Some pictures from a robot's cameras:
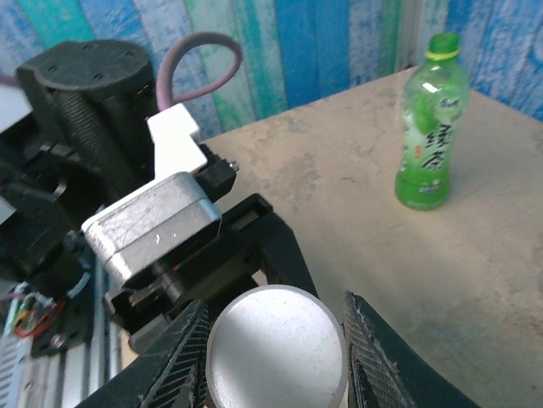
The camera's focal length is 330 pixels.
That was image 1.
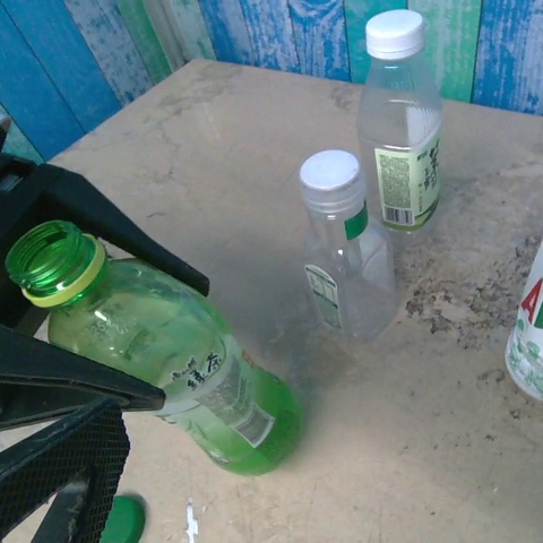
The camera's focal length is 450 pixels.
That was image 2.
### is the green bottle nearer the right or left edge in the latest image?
Left.

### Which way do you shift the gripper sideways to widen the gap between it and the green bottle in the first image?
Left.

